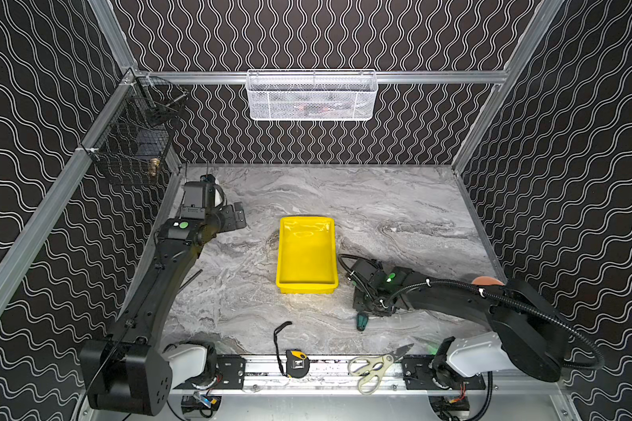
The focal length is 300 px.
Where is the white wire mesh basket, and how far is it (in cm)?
(324, 92), 61.2 cm
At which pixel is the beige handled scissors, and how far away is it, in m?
(370, 370), 0.759 m
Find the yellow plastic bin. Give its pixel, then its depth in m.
(307, 259), 0.971 m
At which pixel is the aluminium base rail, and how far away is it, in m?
(377, 373), 0.755 m
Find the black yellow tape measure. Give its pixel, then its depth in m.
(297, 362), 0.747 m
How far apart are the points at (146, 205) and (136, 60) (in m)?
0.477
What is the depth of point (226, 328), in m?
0.838
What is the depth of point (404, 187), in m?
1.163
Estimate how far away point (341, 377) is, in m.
0.766
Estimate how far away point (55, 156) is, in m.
0.654
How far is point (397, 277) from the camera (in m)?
0.637
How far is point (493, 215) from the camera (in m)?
1.031
